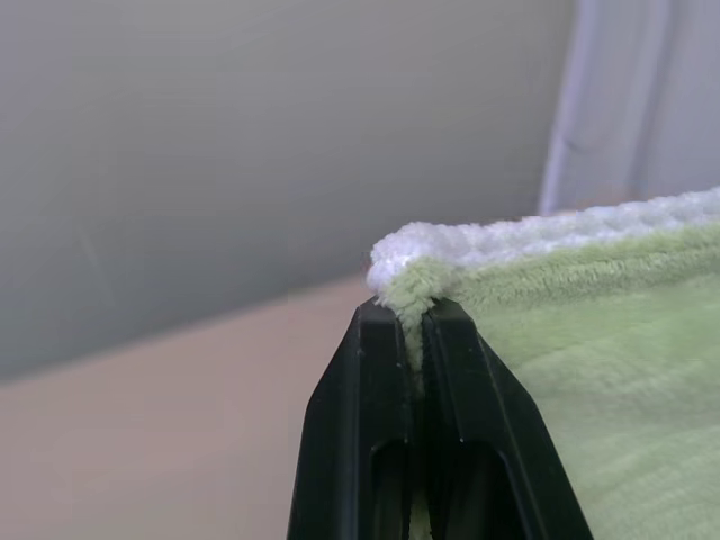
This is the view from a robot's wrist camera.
What depth would a depth sensor at the camera report for the spot at (584, 140)?
33.9 inches
how far behind the spot at (366, 327), depth-wise, is the spot at (551, 39)?
28.3 inches
Can you tell if the spot at (390, 374) is closer to the camera than the spot at (592, 136)?
yes
